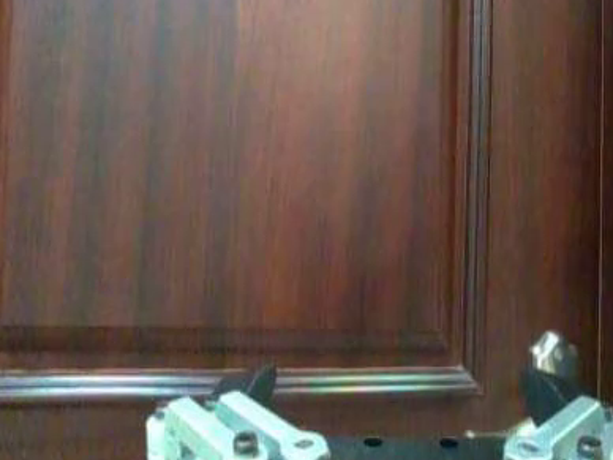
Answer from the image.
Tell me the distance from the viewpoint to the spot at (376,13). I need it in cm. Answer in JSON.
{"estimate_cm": 45.0}

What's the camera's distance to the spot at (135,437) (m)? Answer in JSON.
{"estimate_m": 0.429}

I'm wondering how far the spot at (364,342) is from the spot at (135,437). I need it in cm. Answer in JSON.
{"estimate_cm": 19.0}

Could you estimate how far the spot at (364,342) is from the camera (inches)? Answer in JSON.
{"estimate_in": 17.6}

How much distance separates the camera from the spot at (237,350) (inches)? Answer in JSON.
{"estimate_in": 17.4}

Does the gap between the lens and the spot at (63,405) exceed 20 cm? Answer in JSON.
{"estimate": true}

